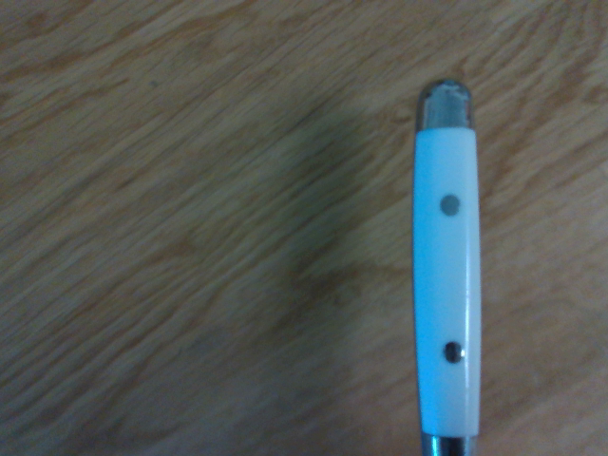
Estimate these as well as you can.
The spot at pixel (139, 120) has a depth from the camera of 182 mm.
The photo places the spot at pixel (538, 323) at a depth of 173 mm.
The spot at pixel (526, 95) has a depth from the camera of 179 mm.
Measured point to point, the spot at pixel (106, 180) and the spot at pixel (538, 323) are 138 mm apart.
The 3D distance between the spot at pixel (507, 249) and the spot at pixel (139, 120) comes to 120 mm.
